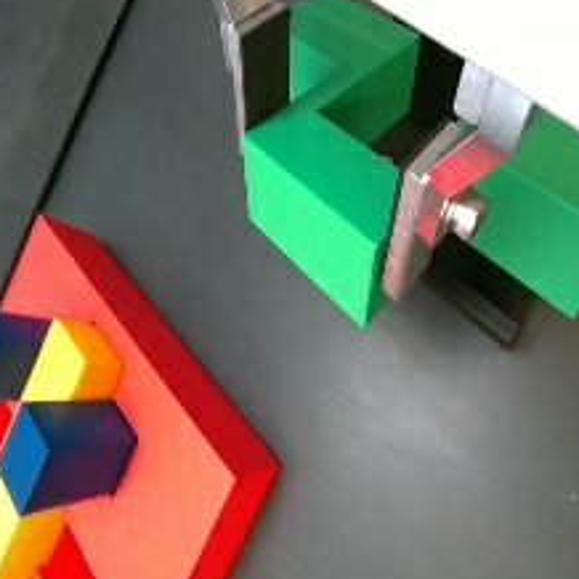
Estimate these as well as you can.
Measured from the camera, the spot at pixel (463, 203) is 0.112 m away.
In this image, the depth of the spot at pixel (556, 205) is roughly 0.144 m.
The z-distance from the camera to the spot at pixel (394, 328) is 0.244 m.
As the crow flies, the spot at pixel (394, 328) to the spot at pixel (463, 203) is 0.138 m.
